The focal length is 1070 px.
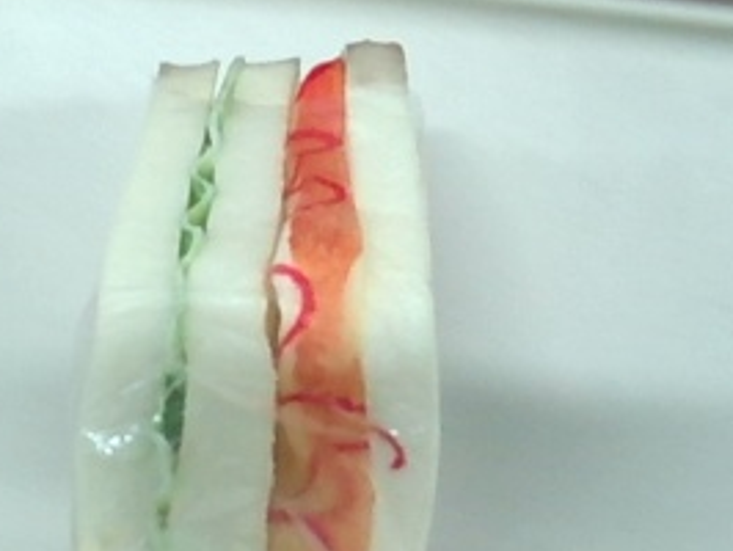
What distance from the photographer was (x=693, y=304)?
0.265 metres

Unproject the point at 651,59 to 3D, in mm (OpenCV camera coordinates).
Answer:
(66, -50, 260)

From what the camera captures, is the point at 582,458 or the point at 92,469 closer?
the point at 92,469

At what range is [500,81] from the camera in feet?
0.843

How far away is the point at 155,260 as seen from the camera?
0.490ft

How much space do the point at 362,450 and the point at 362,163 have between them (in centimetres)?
4.7

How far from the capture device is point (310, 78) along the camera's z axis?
175 millimetres

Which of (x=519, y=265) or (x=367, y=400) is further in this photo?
(x=519, y=265)

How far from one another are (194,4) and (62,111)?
0.039 m

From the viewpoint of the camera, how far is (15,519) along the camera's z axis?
25.5 cm

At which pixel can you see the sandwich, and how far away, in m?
(257, 436), 0.132 m

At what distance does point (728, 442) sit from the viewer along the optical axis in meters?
0.269

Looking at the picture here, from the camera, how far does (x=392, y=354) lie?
144mm

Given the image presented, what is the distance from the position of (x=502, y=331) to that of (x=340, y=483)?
0.438ft

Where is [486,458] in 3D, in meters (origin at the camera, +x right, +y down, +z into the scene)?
(0.030, 0.046, 0.263)

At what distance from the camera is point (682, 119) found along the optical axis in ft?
0.858

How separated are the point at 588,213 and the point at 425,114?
0.149 feet
